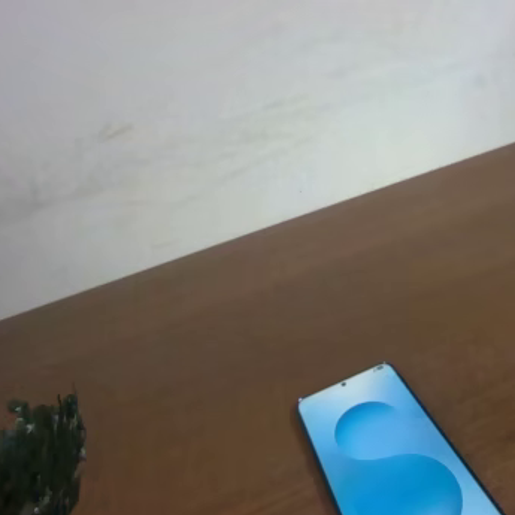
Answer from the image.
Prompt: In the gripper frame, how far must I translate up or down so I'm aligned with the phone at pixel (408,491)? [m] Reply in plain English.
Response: A correction of 0.156m down.

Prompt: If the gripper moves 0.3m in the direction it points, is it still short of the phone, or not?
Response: No.

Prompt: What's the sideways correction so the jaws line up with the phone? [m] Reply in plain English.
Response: 0.053m right.

